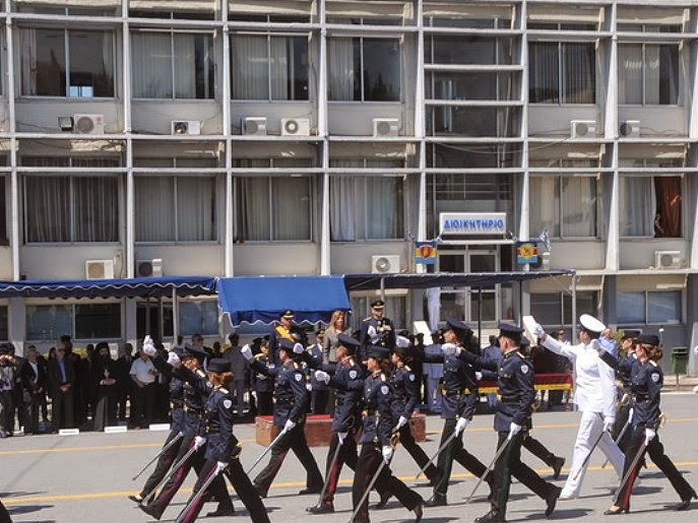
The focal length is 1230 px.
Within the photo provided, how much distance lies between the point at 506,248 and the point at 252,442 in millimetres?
14233

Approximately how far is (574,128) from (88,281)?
588 inches

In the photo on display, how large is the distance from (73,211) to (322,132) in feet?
21.6

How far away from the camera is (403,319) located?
33503mm

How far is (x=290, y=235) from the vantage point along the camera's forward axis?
3249 cm

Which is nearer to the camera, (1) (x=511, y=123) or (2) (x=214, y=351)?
(2) (x=214, y=351)

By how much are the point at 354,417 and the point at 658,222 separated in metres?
22.6

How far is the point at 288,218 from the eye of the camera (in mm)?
32491

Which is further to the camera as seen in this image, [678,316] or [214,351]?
[678,316]

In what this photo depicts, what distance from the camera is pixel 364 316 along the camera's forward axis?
111 ft

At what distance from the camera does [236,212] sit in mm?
32072

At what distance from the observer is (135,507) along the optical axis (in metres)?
14.7

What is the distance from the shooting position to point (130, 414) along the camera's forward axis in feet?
79.7

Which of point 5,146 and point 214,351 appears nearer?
point 214,351

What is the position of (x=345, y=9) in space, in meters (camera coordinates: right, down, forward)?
(-0.08, -6.63, 32.45)

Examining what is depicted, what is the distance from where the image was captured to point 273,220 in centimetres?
3238

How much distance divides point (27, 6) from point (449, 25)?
431 inches

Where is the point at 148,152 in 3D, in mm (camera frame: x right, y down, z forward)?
(-5060, -2750, 31315)

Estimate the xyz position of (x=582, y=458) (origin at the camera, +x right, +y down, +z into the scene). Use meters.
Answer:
(2.78, 2.35, 14.60)

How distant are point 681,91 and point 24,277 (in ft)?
60.6

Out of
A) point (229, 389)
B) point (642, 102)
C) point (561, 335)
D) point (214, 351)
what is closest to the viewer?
point (229, 389)

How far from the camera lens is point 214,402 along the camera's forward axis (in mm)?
12798

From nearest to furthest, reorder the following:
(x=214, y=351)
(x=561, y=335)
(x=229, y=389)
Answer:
(x=229, y=389) → (x=214, y=351) → (x=561, y=335)
